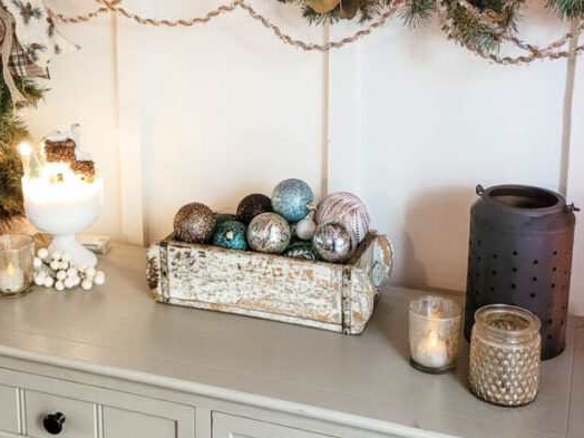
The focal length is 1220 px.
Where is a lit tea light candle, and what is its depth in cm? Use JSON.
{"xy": [434, 332], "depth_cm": 138.4}
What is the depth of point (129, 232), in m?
1.79
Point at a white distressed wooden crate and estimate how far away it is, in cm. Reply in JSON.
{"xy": [274, 282], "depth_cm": 149.9}
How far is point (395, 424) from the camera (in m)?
1.31
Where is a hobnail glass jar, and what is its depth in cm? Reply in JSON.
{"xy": [506, 356], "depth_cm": 131.6}
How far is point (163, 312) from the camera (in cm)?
155.1
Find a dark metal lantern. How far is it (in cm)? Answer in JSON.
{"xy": [522, 258], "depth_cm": 140.8}
